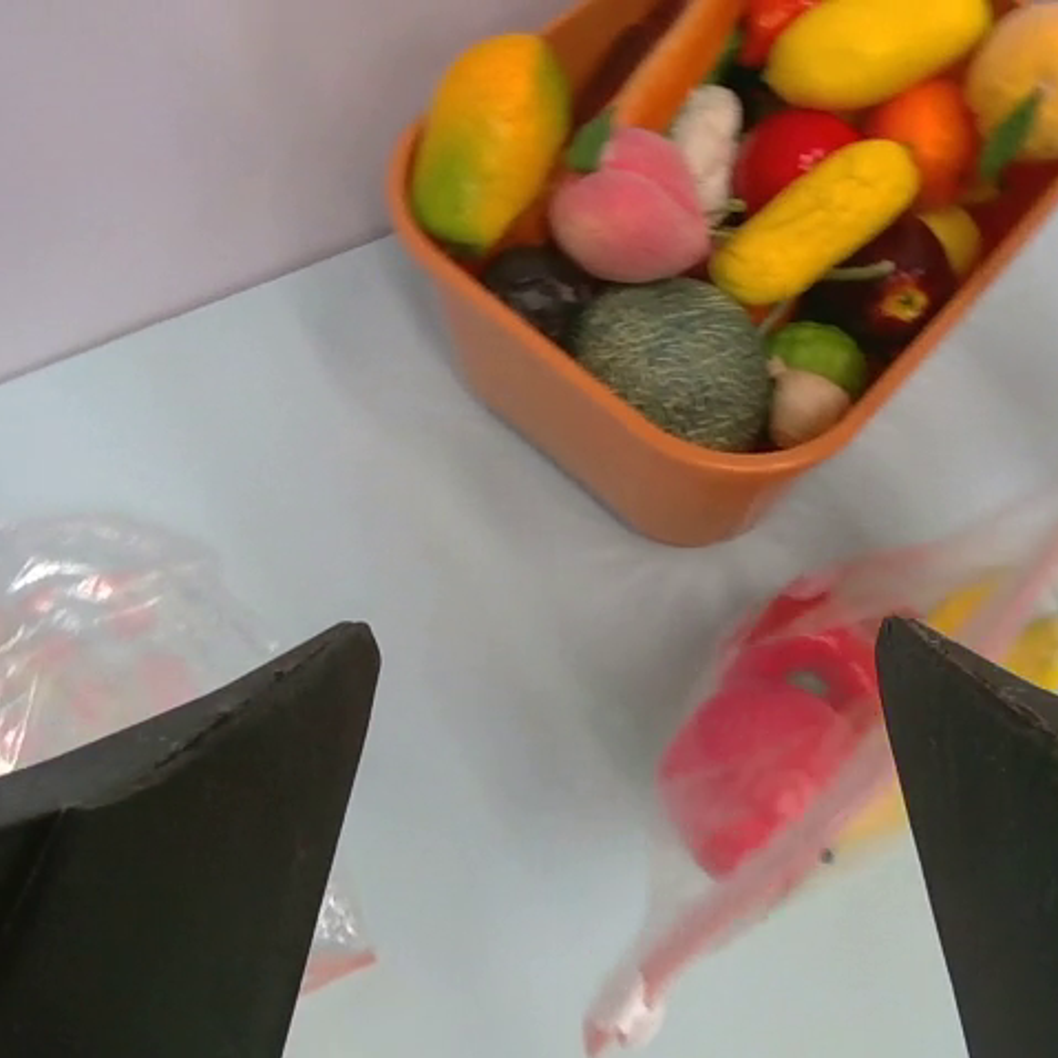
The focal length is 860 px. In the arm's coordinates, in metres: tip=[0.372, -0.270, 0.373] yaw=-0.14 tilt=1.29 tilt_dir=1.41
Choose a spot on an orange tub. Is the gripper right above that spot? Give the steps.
Orange tub: pixel (679, 491)
Spot straight below the gripper: (573, 812)
Offset right in the image ≈ 0.047 m
Offset up in the image ≈ 0.142 m
Image right, in the arm's axes = (cos(yaw), sin(yaw)) = (cos(-0.14), sin(-0.14)) = (0.990, -0.140)
Image up, in the arm's axes = (-sin(yaw), cos(yaw)) = (0.140, 0.990)
Move = offset right × image right + offset up × image up = 0.047 × (0.990, -0.140) + 0.142 × (0.140, 0.990) = (0.066, 0.134) m
Target = tip + move = (0.372, -0.270) + (0.066, 0.134) = (0.438, -0.136) m
Length of the move = √(0.066² + 0.134²) = 0.149 m
Lined up (within 0.02 m)? 0.149 ≥ 0.02, so no
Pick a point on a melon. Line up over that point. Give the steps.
Melon: pixel (674, 347)
Spot straight below the gripper: (573, 812)
Offset right in the image ≈ 0.042 m
Offset up in the image ≈ 0.205 m
Image right, in the arm's axes = (cos(yaw), sin(yaw)) = (cos(-0.14), sin(-0.14)) = (0.990, -0.140)
Image up, in the arm's axes = (-sin(yaw), cos(yaw)) = (0.140, 0.990)
Move = offset right × image right + offset up × image up = 0.042 × (0.990, -0.140) + 0.205 × (0.140, 0.990) = (0.070, 0.197) m
Target = tip + move = (0.372, -0.270) + (0.070, 0.197) = (0.442, -0.073) m
Length of the move = √(0.070² + 0.197²) = 0.209 m
Lined up before moving (within 0.02 m)? 0.209 ≥ 0.02, so no
